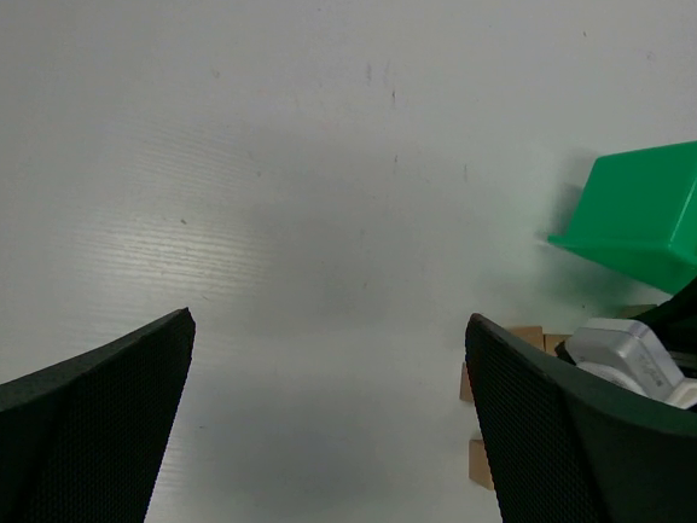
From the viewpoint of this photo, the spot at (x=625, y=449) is 6.2 centimetres away.
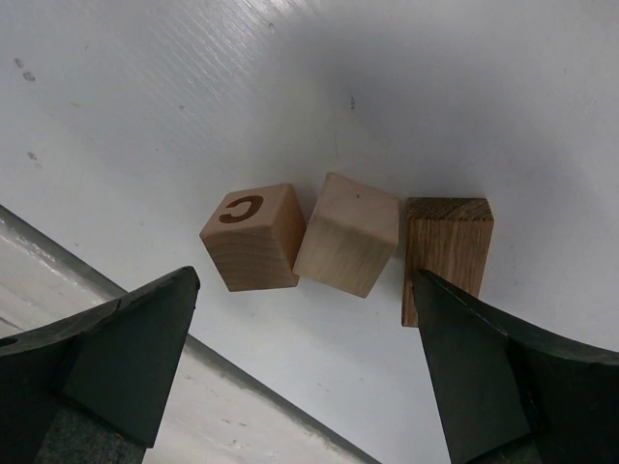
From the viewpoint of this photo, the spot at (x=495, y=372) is 8.0 centimetres away.
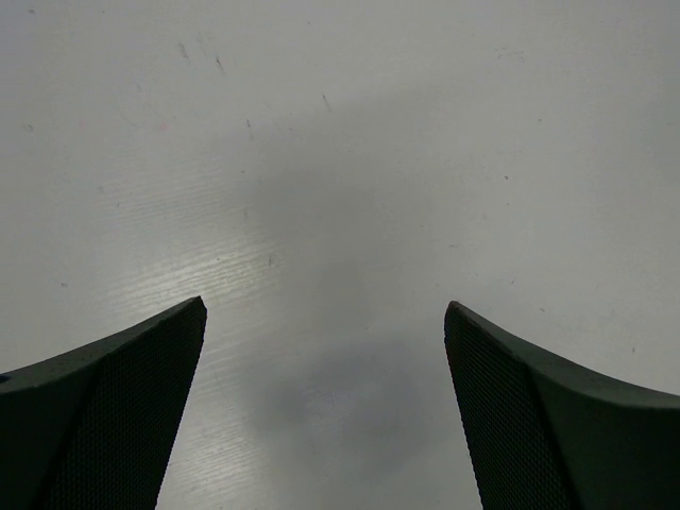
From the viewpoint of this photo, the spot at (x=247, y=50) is 32.6 centimetres away.
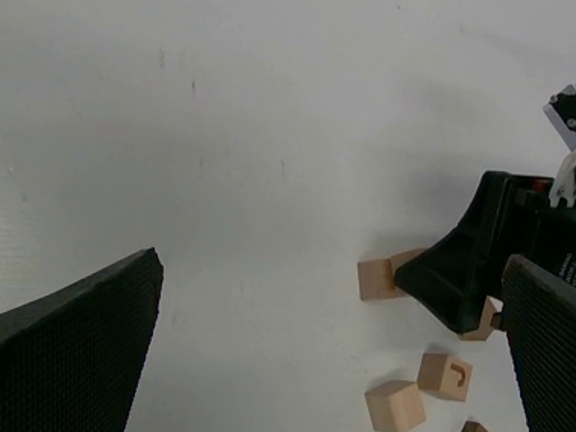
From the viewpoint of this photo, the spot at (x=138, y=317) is 14.1 centimetres away.
